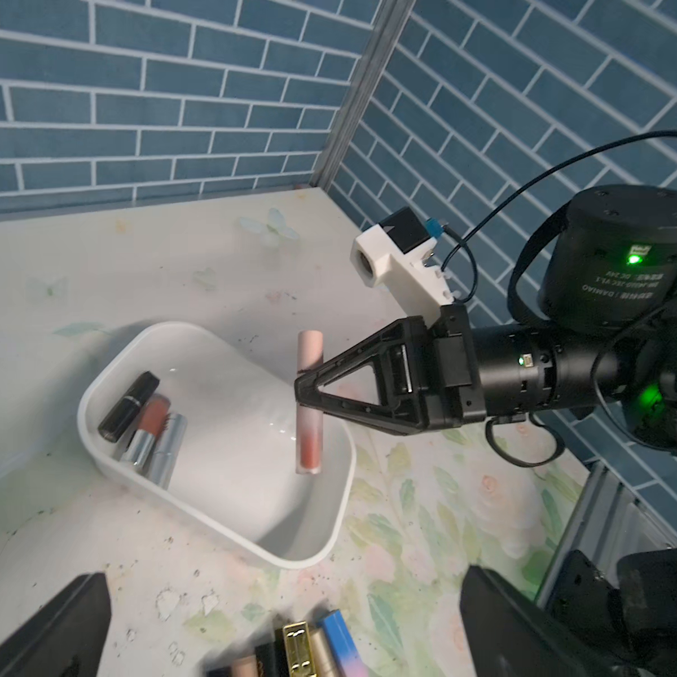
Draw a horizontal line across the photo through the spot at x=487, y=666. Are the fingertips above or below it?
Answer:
The fingertips appear above the spot at x=487, y=666 in the photo.
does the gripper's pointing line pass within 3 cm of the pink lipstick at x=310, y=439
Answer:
No
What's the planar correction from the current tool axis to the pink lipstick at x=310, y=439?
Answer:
It's 17 mm to the right and 67 mm down.
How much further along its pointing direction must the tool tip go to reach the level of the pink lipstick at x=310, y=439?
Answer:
139 mm in the pointing direction.
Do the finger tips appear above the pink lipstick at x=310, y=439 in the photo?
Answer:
No.
